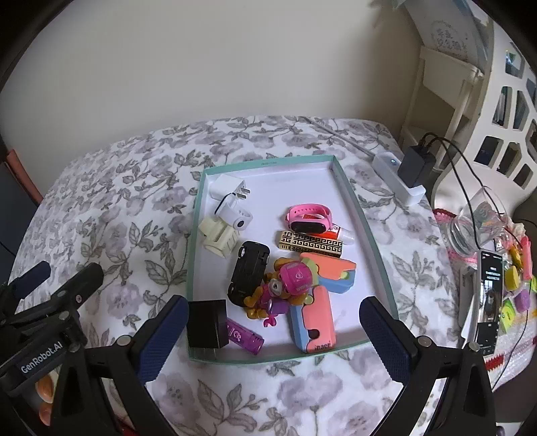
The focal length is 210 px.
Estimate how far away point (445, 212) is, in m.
0.299
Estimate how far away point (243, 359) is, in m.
0.198
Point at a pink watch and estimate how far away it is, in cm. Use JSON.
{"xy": [301, 224], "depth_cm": 25.5}
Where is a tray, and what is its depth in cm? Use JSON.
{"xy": [282, 183], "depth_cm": 33.4}
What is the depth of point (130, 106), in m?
0.446
